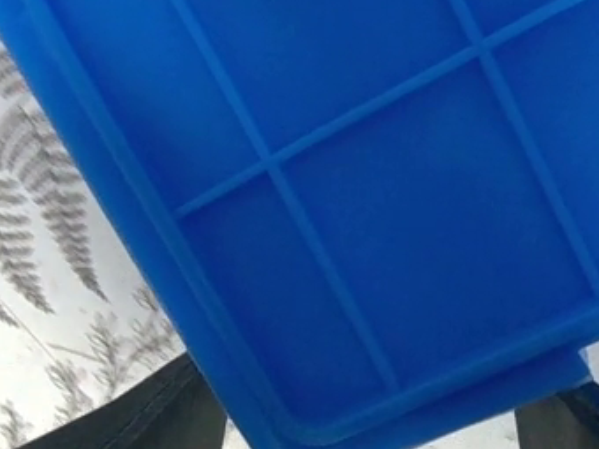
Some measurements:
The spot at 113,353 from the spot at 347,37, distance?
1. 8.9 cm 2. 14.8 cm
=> 2. 14.8 cm
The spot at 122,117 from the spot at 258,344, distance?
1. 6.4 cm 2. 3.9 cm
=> 2. 3.9 cm
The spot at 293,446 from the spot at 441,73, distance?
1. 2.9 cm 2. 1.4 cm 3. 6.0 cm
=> 3. 6.0 cm
